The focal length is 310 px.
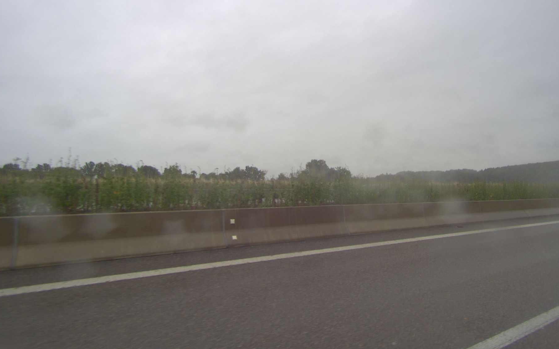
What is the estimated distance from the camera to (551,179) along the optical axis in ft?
60.3

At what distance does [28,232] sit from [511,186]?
18.7 metres

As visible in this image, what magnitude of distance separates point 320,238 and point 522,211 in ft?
37.8

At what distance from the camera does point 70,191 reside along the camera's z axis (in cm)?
604

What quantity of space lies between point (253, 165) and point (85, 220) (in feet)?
14.0

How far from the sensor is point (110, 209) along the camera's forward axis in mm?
6097

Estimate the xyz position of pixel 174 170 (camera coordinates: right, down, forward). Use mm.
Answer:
(-2618, -98, 7678)

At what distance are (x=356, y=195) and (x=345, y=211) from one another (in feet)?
3.86

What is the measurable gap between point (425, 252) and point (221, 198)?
15.3ft

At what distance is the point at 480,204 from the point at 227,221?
10.7 metres

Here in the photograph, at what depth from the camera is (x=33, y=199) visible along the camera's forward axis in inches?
225

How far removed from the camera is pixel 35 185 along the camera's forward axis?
18.9 feet

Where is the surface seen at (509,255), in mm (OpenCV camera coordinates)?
(4609, 1561, 6063)

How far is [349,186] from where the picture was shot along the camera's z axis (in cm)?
960

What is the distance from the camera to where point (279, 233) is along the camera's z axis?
7285 mm

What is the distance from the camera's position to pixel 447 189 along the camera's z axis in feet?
38.7

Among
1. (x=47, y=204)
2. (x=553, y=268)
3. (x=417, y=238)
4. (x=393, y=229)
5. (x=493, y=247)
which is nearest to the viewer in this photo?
(x=553, y=268)

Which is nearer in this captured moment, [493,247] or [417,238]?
[493,247]

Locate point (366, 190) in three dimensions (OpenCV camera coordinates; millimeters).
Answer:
(2814, 501, 9814)

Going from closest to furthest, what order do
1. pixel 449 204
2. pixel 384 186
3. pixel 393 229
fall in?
pixel 393 229
pixel 384 186
pixel 449 204

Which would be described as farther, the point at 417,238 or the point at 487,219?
the point at 487,219

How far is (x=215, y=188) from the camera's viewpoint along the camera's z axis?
721cm

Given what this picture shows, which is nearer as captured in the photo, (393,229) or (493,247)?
(493,247)
